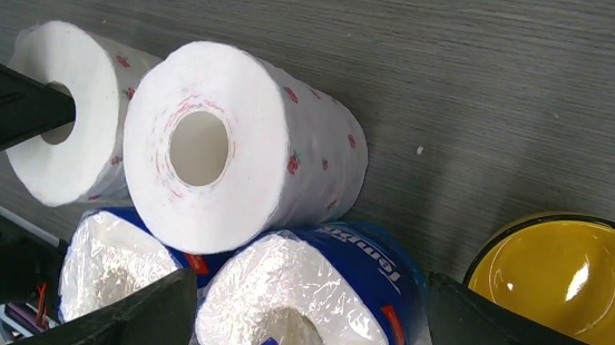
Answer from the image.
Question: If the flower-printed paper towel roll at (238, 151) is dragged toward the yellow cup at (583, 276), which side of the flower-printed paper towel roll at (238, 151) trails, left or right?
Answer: left

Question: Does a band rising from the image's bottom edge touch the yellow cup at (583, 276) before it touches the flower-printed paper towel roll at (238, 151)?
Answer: yes

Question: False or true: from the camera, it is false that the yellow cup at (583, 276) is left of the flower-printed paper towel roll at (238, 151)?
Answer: true

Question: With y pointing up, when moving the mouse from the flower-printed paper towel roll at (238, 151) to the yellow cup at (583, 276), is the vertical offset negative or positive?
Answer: negative

